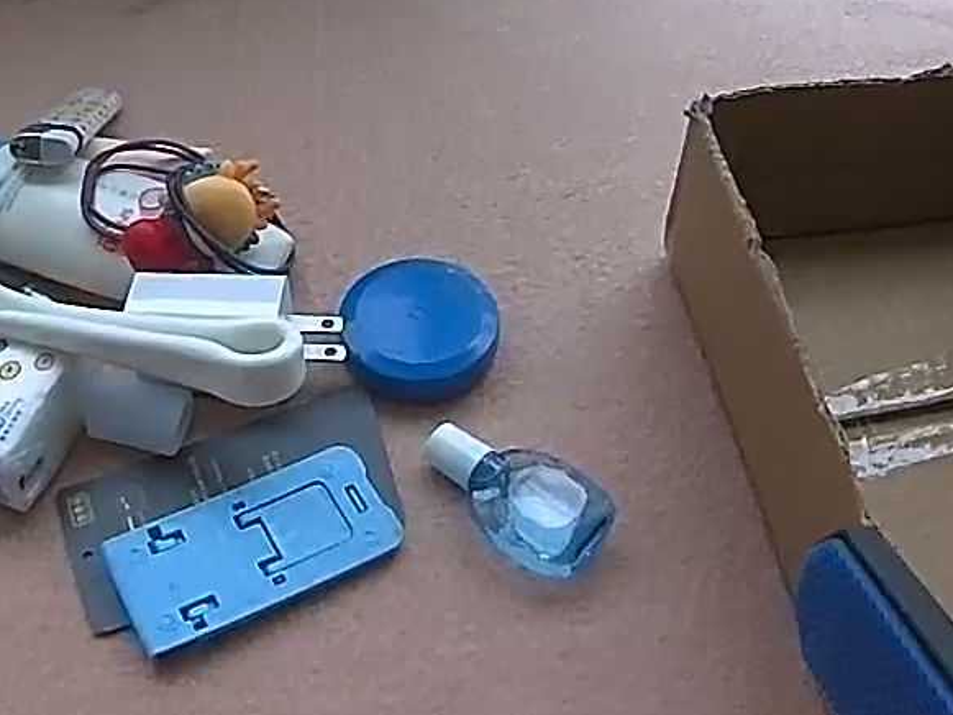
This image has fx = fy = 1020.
Input: If this image were shown on a transparent display and viewed from its front, is the round blue lid at (420,332) to the left or right of the long white curved handle at (72,323)?
Output: Right.
Input: Turned a quarter turn counterclockwise, would the long white curved handle at (72,323) sit above the round blue lid at (420,332) in the picture?
Output: No.
